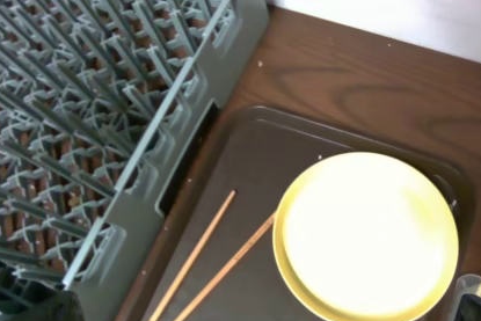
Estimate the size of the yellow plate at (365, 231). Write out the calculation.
Physical span: about 18.6 cm
Opposite edges: (300, 176), (432, 308)
Span in pixels = sqrt((432 - 300)^2 + (308 - 176)^2) = 187 px
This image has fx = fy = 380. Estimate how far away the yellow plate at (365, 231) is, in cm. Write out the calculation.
Distance = focal length * physical span / span in pixels = 380 * 18.6 / 187 = 37.8 cm
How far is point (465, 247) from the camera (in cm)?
39.1
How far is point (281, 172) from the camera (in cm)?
44.3
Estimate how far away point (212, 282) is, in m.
0.41
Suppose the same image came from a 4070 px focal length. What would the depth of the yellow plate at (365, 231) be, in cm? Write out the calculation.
Distance = focal length * physical span / span in pixels = 4070 * 18.6 / 187 = 404.8 cm
